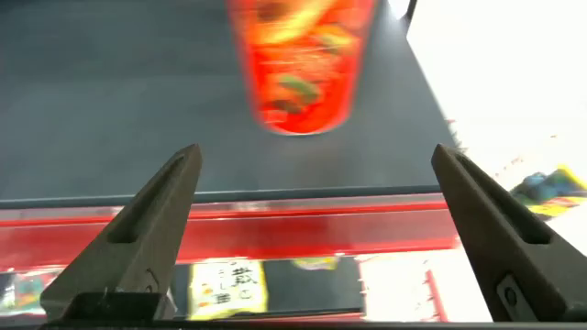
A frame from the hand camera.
1. Estimate, in the real 3D scene, the distance from pixel 137,77 to pixel 137,25. Give it in millimeters.
About 80 millimetres
2. How far off is pixel 30,122 from whoever took this picture, in millimeters?
About 206 millimetres
3. Camera distance of pixel 199,38, in millimeters?
About 269 millimetres
4. Depth reading at pixel 137,77, in millimeters?
About 237 millimetres
5. Which object, pixel 247,271 or pixel 92,14, has more distance to the camera?
Pixel 247,271
6. What is the distance between pixel 30,122 and pixel 72,20, measured point to point, in millimeters?
About 139 millimetres
